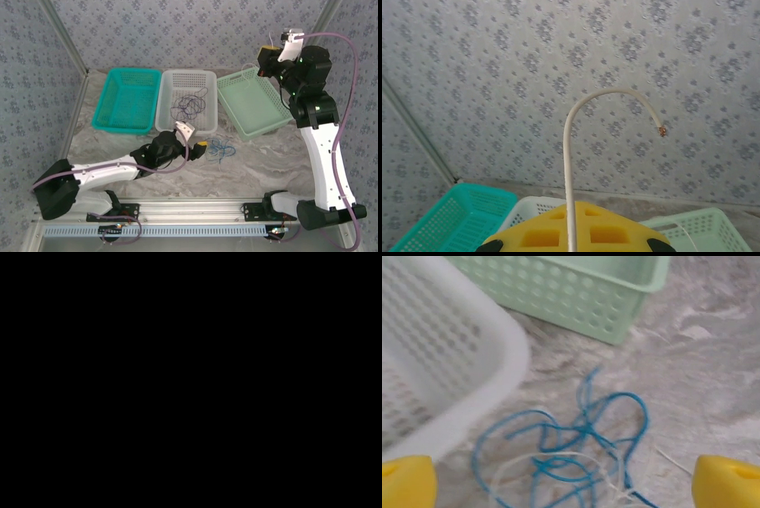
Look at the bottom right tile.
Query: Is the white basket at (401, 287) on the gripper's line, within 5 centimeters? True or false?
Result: false
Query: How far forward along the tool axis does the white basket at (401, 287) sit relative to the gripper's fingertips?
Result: I'd say 7.0 inches.
